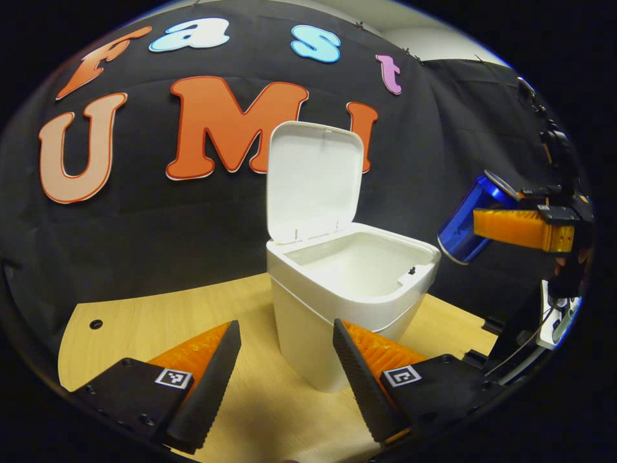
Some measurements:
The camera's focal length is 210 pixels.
Query: The spot at (290, 110) and the light wooden desktop near (162, 315): distance? Give it in centimeters. Round it.
Result: Estimated: 73 centimetres.
Query: How far does the camera sit from the white desktop garbage bin near (345, 301)? Give it in centimeters. Round it.
Result: I'd say 16 centimetres.
Query: ok so the light wooden desktop near (162, 315) and the spot at (351, 310), which one is further away from the camera in this shot
Result: The light wooden desktop near (162, 315), I'd say.
Query: How far is the spot at (402, 155) from where the picture was taken? Give it in centimeters. Round it.
Result: I'd say 80 centimetres.
